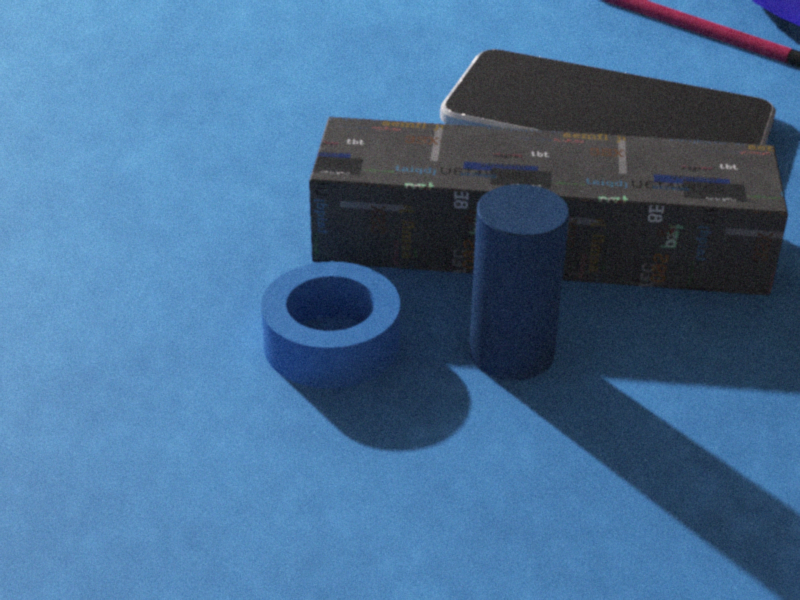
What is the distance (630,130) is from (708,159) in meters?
0.08

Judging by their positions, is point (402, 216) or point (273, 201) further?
point (273, 201)

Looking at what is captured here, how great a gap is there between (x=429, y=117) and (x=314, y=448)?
22.3 centimetres

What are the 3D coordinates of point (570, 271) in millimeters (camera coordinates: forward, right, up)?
(524, 66, 11)

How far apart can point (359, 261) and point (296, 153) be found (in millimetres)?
89

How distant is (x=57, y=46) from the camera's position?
0.68 m

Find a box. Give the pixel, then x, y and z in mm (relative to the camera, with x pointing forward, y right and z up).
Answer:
(604, 183), at (511, 78, 44)

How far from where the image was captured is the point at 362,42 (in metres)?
0.69

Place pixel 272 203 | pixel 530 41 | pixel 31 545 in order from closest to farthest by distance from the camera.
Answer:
pixel 31 545, pixel 272 203, pixel 530 41

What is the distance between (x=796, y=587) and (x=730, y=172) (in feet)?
0.57

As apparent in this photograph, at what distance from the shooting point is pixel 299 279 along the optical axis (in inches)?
19.51

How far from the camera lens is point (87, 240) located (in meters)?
0.55

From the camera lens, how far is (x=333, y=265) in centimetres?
50.2

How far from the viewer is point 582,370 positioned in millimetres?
486

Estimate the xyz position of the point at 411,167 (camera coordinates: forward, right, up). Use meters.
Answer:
(0.519, 0.004, 0.051)

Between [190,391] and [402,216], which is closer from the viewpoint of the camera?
[190,391]

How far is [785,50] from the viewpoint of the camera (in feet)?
2.19

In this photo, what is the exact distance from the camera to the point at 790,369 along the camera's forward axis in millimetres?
488

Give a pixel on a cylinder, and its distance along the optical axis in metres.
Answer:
(517, 280), 0.453 metres
